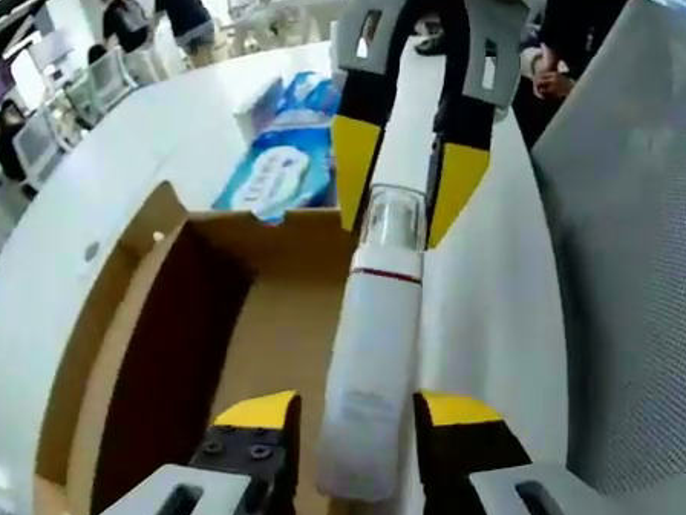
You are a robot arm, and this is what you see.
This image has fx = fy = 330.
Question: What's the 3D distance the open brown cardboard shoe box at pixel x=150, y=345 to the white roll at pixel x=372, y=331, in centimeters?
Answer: Around 18.1 centimetres

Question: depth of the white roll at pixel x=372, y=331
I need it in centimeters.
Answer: Around 10.6 centimetres

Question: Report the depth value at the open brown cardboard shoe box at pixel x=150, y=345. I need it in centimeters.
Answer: Around 19.9 centimetres

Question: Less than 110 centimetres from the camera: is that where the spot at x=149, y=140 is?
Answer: Yes

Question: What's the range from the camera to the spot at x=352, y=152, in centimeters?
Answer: Around 12.9 centimetres

